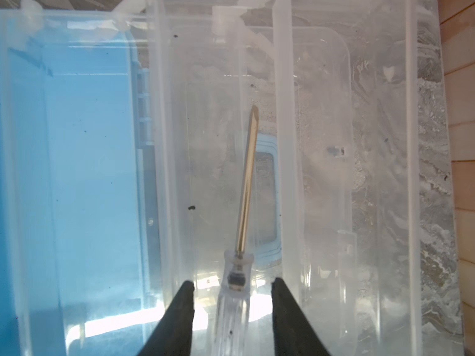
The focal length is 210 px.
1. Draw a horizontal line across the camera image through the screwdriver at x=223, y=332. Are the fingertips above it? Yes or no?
Yes
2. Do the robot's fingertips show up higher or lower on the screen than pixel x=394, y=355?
Higher
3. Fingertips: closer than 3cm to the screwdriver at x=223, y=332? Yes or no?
Yes
